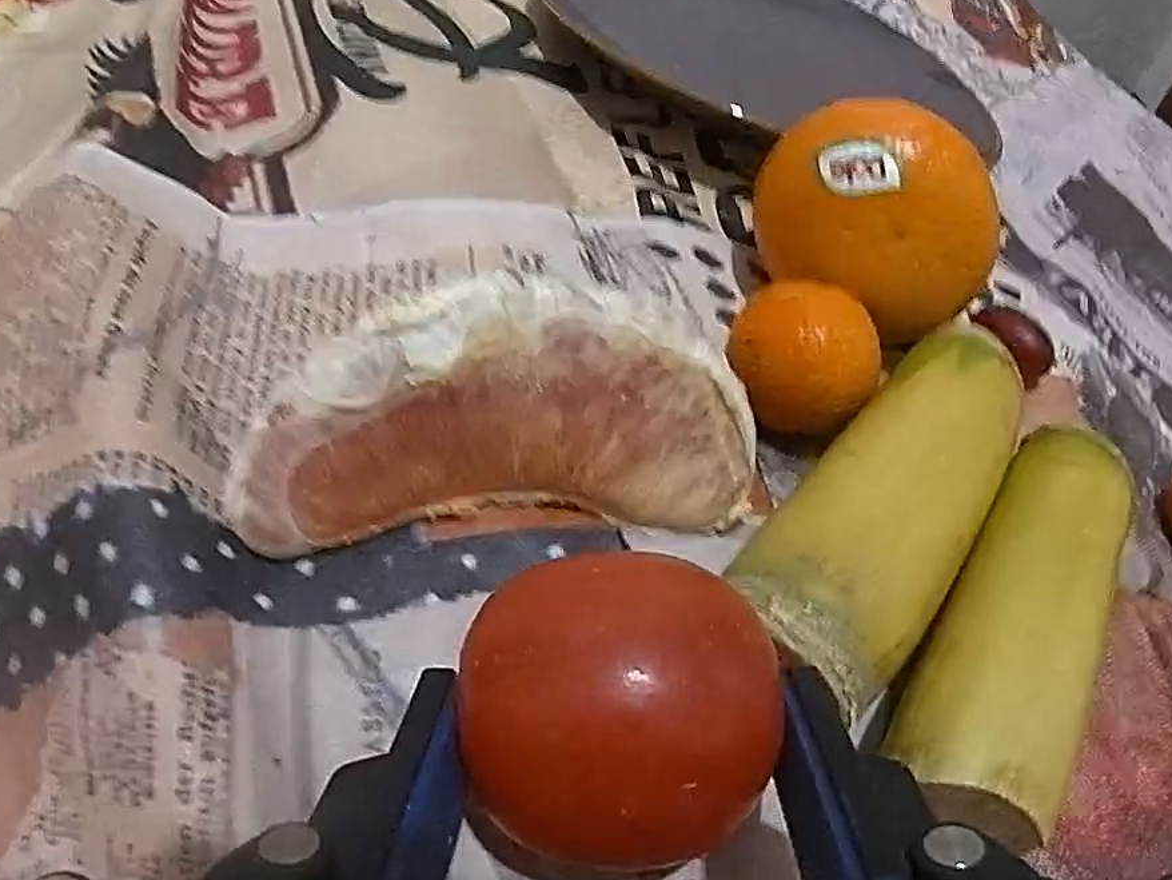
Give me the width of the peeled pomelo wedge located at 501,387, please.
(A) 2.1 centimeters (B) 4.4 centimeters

(B)

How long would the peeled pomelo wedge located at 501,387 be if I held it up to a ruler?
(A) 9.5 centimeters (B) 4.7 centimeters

(A)

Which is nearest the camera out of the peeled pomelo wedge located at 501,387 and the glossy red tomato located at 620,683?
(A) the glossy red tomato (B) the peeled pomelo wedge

(A)

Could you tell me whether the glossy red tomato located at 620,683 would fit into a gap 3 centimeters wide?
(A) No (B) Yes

(A)

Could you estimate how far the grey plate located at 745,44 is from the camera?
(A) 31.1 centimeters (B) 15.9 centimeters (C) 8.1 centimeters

(A)

